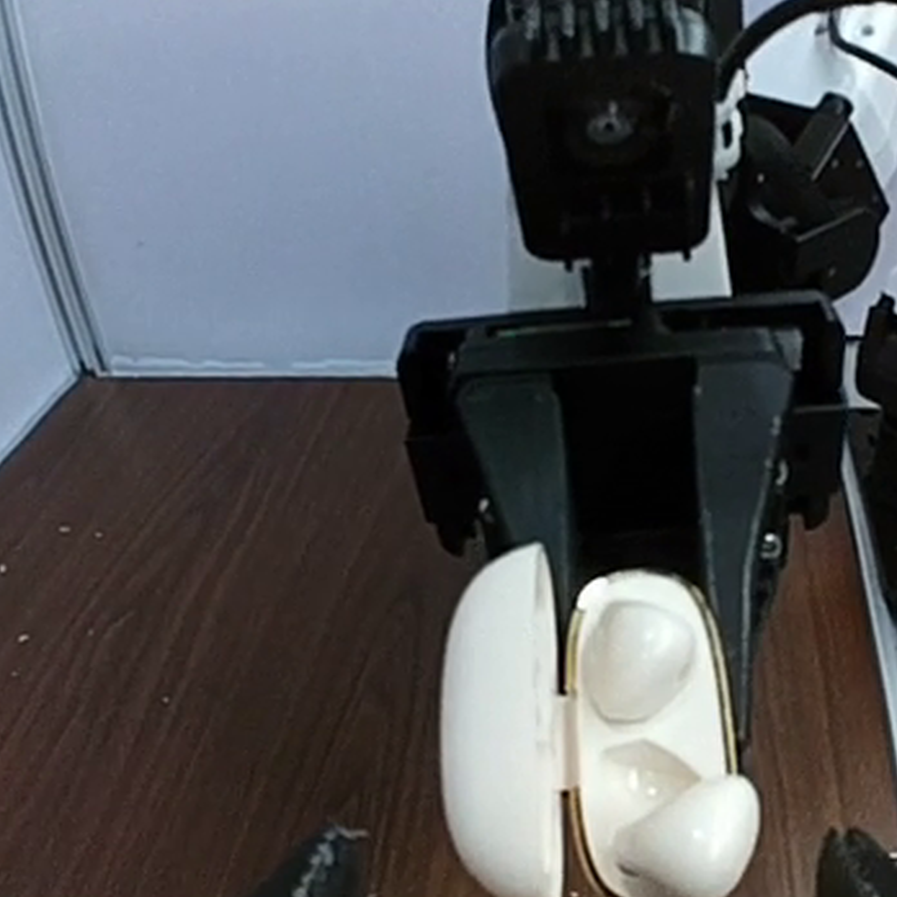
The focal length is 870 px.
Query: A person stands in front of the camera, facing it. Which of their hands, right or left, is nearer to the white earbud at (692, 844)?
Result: Left.
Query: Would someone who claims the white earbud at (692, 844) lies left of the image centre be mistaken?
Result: Yes.
